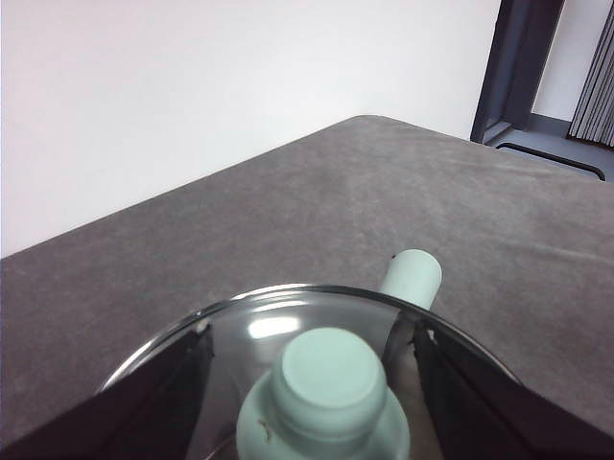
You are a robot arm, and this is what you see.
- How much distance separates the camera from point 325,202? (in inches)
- about 22.2 inches
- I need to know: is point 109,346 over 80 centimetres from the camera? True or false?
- false
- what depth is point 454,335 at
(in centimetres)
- about 16.3 centimetres
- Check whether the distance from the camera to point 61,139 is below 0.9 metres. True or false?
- true
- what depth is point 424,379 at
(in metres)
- about 0.111 metres
